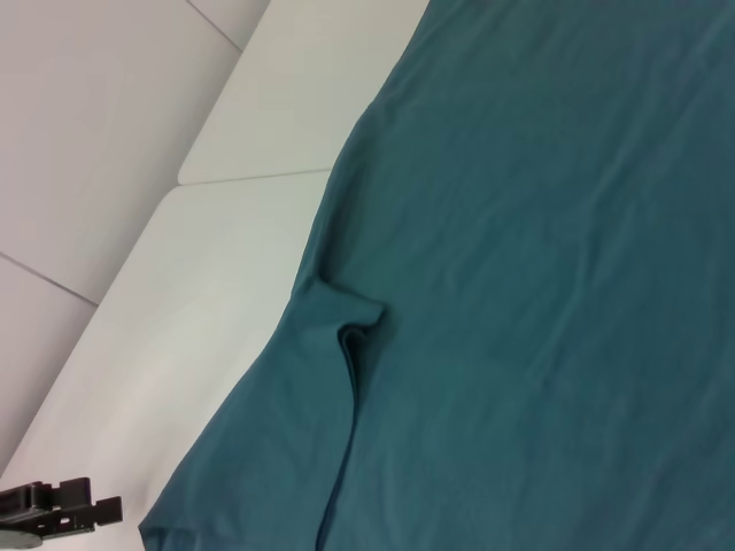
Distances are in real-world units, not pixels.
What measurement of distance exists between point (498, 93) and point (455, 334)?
7.61 inches

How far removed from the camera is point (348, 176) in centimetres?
57.1

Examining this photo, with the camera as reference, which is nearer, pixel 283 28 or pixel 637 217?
pixel 637 217

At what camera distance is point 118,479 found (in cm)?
58.8

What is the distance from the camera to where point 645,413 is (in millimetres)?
323

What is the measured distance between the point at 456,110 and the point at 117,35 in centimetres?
45.7

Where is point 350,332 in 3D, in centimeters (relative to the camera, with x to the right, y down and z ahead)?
(-1.6, 3.6, 46.5)

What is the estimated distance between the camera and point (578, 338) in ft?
1.200

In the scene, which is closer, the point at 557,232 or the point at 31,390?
the point at 557,232

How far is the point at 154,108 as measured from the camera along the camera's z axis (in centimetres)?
82.4

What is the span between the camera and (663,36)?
431 millimetres

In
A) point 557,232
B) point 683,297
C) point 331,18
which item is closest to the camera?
point 683,297

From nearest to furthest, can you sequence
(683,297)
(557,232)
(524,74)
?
(683,297), (557,232), (524,74)

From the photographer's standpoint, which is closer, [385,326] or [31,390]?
[385,326]

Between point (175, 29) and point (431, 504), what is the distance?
2.202 ft

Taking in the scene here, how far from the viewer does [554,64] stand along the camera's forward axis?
48.3cm

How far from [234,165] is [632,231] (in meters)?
0.470

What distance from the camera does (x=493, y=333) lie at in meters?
0.403

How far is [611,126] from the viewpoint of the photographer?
0.422 metres

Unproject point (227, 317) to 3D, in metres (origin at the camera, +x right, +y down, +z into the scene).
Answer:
(-0.127, 0.034, 0.600)

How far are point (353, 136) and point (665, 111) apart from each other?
0.877 feet

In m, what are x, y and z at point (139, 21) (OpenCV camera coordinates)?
(-0.268, -0.293, 0.802)

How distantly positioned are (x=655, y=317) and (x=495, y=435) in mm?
101
